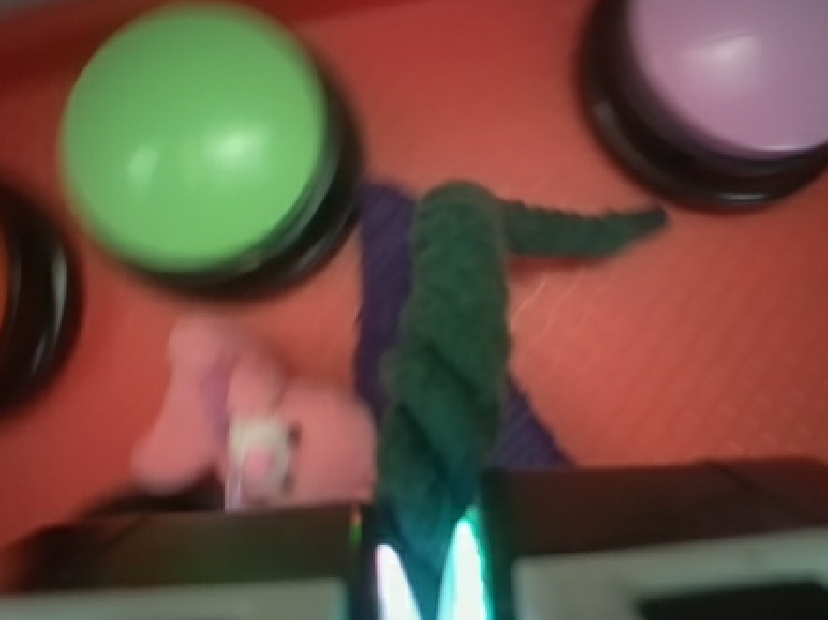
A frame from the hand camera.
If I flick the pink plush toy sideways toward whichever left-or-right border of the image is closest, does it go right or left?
left
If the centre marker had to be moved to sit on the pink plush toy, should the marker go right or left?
left
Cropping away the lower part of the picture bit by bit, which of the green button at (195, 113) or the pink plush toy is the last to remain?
the green button
